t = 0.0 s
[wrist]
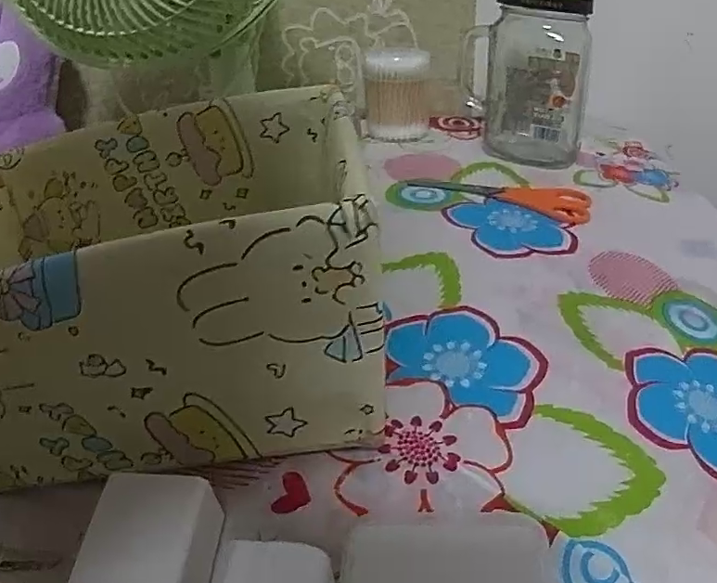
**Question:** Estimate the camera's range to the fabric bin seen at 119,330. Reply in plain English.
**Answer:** I'd say 16.0 centimeters.

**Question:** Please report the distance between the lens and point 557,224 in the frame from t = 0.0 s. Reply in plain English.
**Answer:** It's 35.5 centimeters away.

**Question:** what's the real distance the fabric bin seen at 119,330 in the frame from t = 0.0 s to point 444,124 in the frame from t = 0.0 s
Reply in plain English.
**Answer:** About 43.4 centimeters apart.

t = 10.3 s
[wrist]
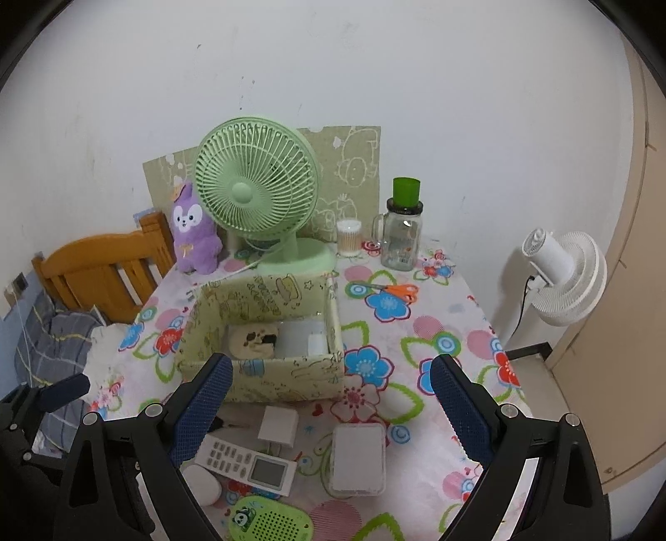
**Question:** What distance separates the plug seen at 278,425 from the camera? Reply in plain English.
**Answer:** 26.8 centimeters or so.

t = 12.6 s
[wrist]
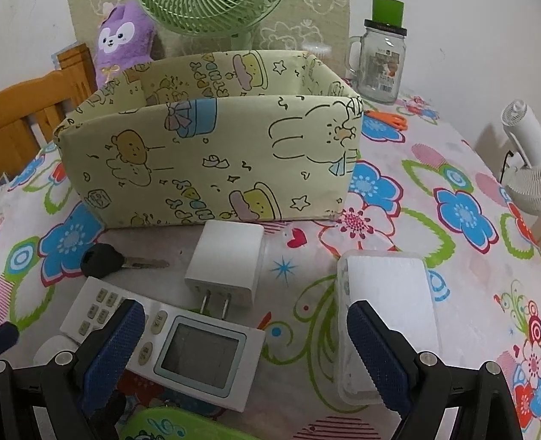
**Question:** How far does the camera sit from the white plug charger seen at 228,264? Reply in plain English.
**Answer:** That's 14.8 centimeters.

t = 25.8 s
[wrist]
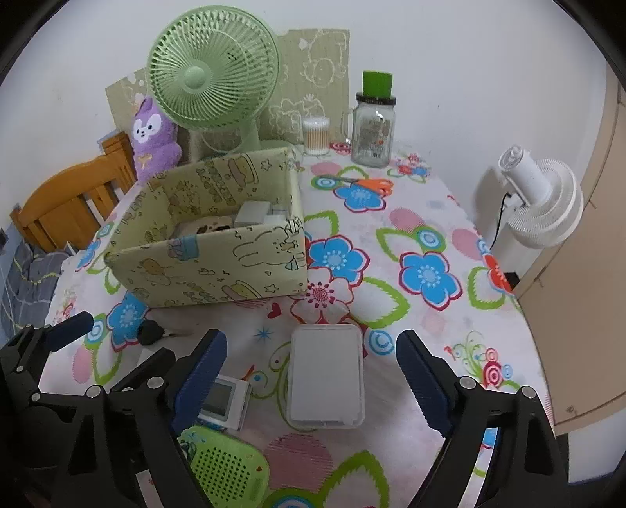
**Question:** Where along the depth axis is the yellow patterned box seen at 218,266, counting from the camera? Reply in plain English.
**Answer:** The yellow patterned box seen at 218,266 sits about 19.5 centimeters away.

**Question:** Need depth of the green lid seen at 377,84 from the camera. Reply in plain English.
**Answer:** Approximately 30.9 centimeters.

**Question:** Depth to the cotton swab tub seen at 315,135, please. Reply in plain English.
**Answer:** Depth: 43.8 centimeters.

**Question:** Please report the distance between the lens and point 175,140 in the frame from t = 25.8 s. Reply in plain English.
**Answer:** It's roughly 42.6 centimeters from the lens.

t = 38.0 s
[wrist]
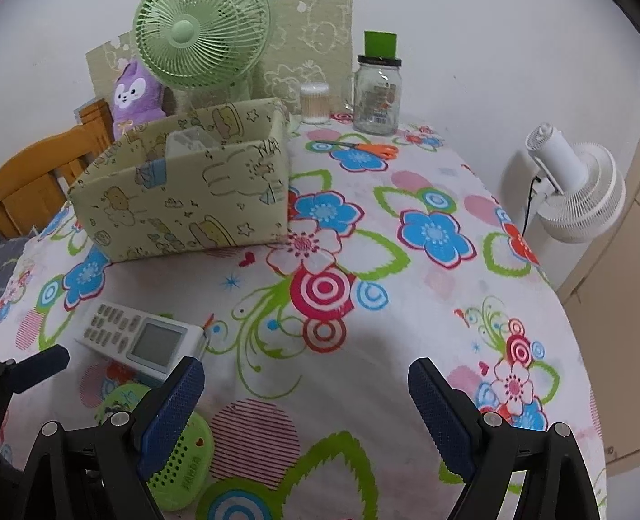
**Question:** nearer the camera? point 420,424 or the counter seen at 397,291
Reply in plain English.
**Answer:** Going with point 420,424.

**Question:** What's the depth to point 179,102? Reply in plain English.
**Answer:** 49.7 centimeters.

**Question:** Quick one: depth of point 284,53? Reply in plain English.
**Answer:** It's 45.1 centimeters away.

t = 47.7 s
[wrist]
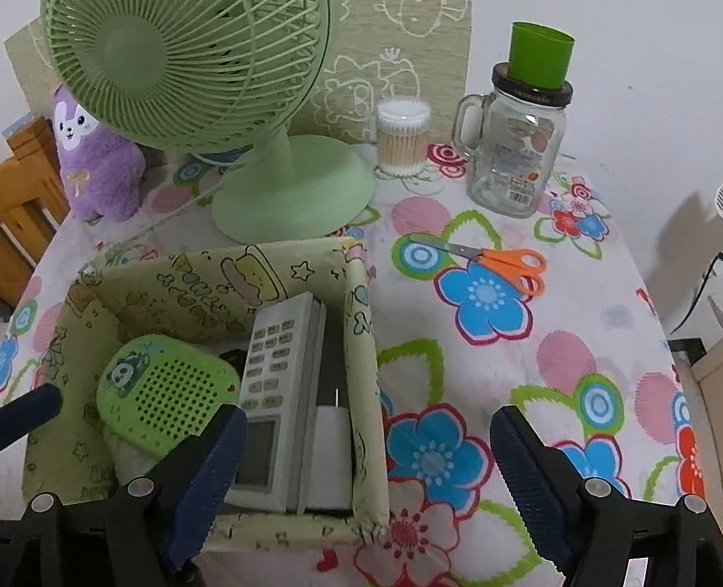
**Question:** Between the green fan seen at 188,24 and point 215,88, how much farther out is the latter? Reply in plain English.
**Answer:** The gap is 4.1 centimeters.

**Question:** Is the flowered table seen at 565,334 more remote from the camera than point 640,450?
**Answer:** Yes

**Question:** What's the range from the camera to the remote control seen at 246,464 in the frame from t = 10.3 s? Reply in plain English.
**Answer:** It's 22.9 centimeters away.

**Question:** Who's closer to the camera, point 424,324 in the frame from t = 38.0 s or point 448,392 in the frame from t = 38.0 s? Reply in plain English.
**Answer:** Point 448,392 in the frame from t = 38.0 s is the nearer one.

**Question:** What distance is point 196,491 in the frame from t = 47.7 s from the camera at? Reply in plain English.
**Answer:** That's 7.4 centimeters.

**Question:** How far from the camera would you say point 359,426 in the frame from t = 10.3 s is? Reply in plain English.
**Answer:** Looks like 25.7 centimeters.

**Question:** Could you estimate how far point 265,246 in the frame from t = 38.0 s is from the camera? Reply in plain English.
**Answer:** Close to 25.0 centimeters.

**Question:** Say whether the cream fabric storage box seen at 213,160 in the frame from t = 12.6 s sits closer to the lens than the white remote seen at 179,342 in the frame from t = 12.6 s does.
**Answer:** No

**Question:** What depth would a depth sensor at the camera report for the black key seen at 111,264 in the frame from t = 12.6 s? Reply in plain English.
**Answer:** Looks like 16.8 centimeters.

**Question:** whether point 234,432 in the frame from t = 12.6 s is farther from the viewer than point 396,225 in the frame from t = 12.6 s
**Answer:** No

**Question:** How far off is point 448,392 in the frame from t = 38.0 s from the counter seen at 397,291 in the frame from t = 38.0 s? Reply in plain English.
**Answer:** Looks like 13.4 centimeters.

